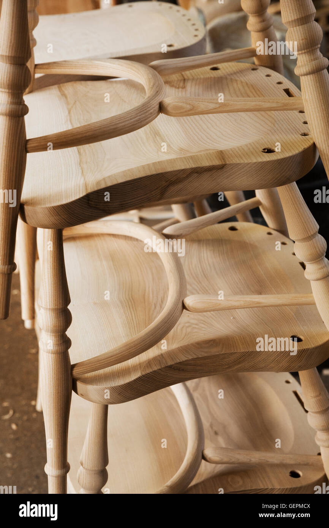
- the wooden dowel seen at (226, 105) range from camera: 115.2cm
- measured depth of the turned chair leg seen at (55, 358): 122.5cm
